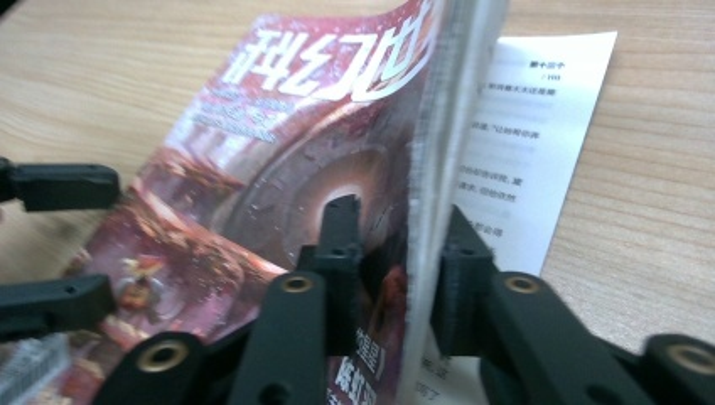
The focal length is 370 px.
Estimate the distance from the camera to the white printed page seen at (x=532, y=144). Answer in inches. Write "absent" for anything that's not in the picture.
5.2 inches.

